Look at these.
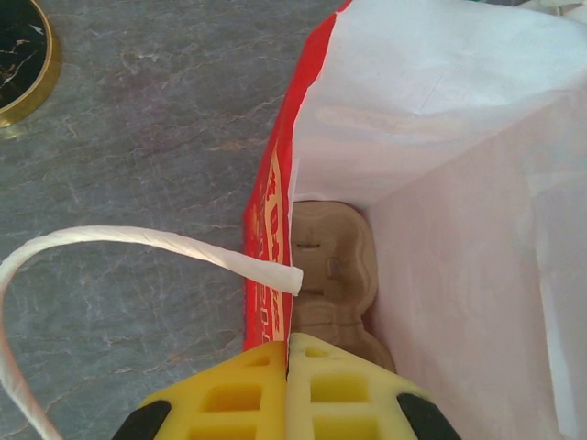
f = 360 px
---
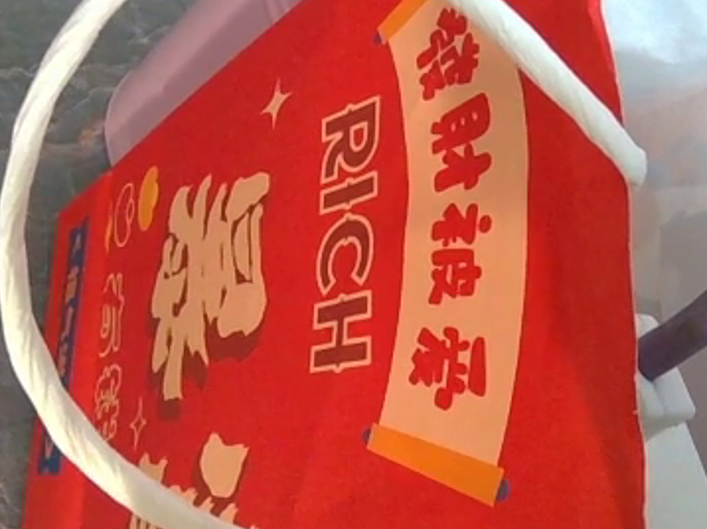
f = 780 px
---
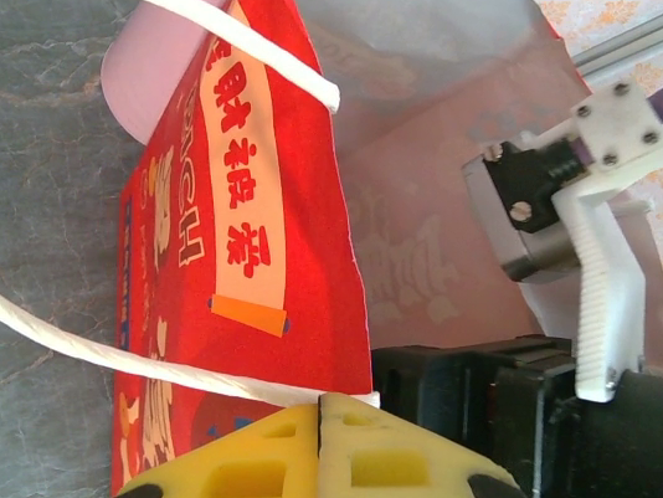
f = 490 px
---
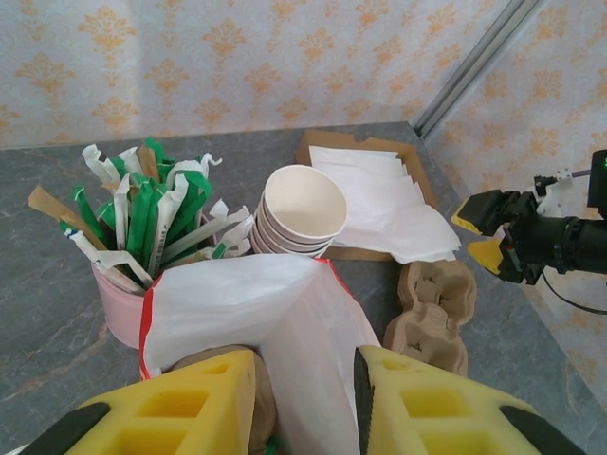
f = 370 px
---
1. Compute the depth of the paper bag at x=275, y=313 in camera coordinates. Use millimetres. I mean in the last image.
304 millimeters.
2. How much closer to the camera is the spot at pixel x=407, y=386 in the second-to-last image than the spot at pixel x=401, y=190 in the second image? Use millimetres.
60 millimeters.
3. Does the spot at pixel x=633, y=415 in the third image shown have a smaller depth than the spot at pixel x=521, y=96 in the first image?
Yes.
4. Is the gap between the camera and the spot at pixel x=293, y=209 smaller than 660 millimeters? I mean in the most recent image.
Yes.
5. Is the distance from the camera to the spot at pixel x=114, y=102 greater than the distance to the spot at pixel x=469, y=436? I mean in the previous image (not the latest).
Yes.
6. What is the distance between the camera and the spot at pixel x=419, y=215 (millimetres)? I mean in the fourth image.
591 millimeters.
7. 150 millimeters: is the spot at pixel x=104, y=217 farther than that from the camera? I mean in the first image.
Yes.
